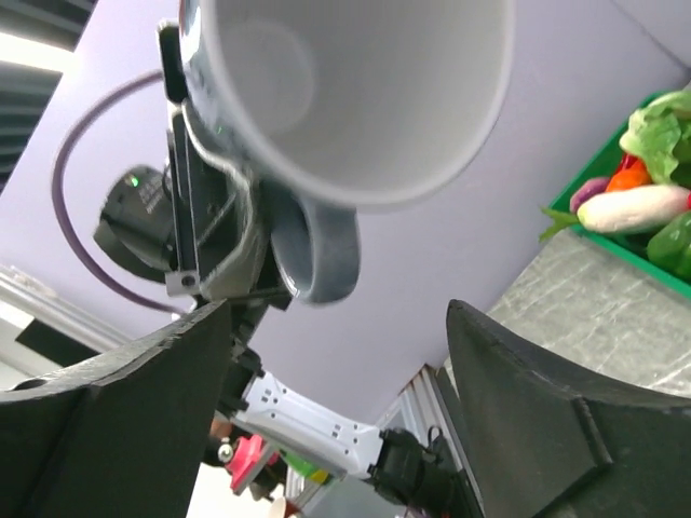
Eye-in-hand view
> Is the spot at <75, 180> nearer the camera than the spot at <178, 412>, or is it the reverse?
That would be the spot at <178, 412>.
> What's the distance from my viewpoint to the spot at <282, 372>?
The depth is 89.4 cm.
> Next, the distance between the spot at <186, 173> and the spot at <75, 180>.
My estimate is 70.8 cm.
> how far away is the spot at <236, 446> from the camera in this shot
It's about 147.0 cm away.
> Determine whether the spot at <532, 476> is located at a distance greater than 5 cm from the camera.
yes
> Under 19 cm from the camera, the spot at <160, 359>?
yes
